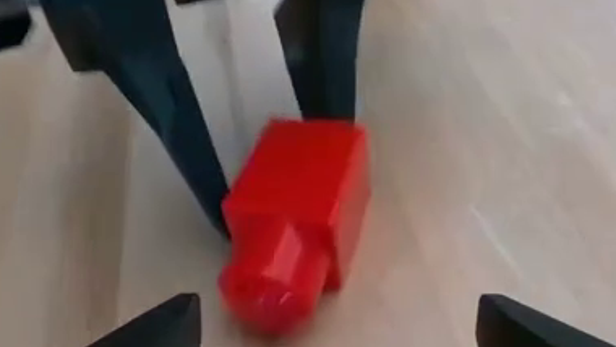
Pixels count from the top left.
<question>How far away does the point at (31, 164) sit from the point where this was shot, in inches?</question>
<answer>~8.3 inches</answer>
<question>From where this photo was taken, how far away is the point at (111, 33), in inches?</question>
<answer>~5.3 inches</answer>
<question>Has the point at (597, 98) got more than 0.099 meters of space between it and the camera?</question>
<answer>Yes</answer>
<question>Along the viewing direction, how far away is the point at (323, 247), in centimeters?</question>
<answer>~13.7 centimeters</answer>
